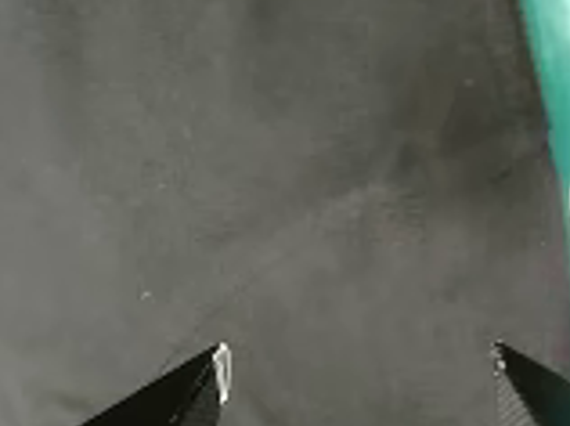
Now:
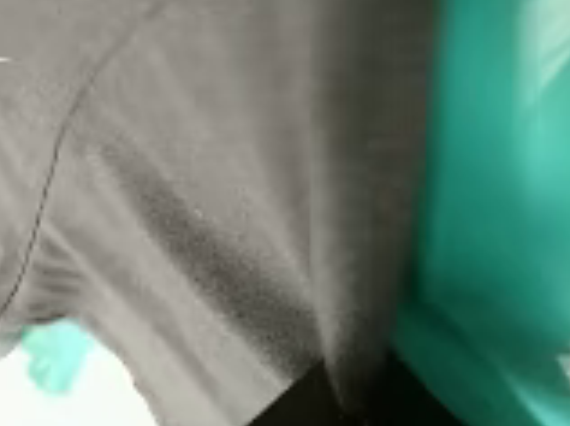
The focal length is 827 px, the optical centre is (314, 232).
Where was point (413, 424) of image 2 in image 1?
on the gripper
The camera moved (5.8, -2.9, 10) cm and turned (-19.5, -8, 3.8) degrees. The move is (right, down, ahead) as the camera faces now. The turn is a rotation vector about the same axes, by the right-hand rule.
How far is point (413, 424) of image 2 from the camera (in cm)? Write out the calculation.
Same point in image 1: it moves with the camera, so can't triangulate
Depth by eye ≈ 12.6 cm
